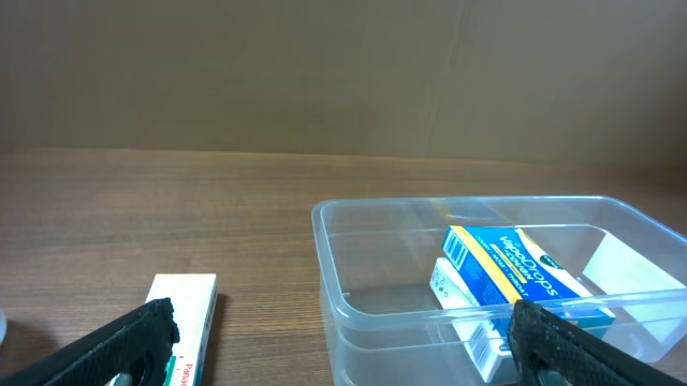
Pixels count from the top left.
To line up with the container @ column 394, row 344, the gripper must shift right.
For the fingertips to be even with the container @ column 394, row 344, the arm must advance 0.079 m.
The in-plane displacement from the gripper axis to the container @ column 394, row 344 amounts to 0.031 m to the right and 0.103 m down.
